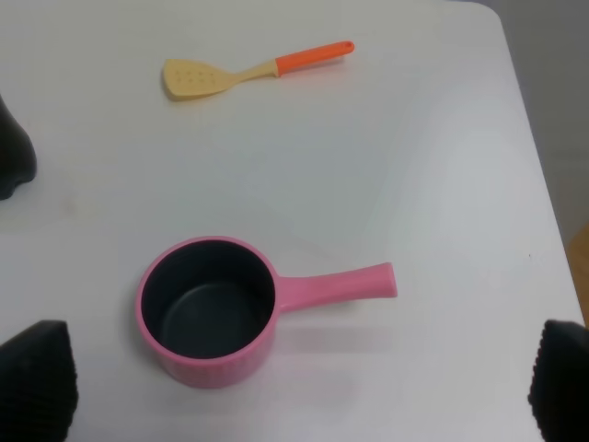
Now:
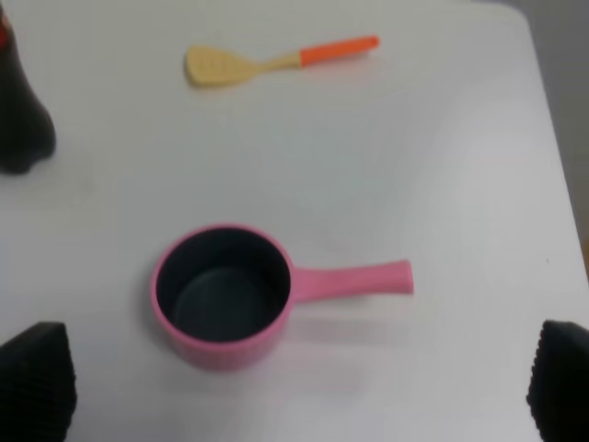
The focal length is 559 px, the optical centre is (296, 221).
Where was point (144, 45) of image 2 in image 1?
[120, 63]
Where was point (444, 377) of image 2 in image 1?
[434, 378]
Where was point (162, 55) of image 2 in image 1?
[138, 72]
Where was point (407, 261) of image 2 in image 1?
[388, 264]
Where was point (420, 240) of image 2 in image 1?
[404, 243]
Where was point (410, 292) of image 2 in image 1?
[395, 295]
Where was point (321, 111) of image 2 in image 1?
[300, 119]
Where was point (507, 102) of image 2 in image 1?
[484, 100]
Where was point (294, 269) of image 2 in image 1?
[278, 279]
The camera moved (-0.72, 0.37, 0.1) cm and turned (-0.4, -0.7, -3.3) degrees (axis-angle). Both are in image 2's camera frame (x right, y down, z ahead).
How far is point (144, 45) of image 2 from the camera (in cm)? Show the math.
Same point in image 1: (120, 63)
Lens distortion: small
With the camera's turn undone = (120, 63) rotated by (0.4, 0.7, 3.3) degrees = (137, 50)
Shift in x = 137 - 144 = -7 px, too small to triangulate
Depth by eye ≈ 54.2 cm
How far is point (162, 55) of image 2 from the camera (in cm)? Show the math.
Same point in image 1: (138, 72)
Lens distortion: small
With the camera's turn undone = (138, 72) rotated by (0.4, 0.7, 3.3) degrees = (154, 60)
Shift in x = 154 - 162 = -8 px, too small to triangulate
Depth by eye ≈ 53.6 cm
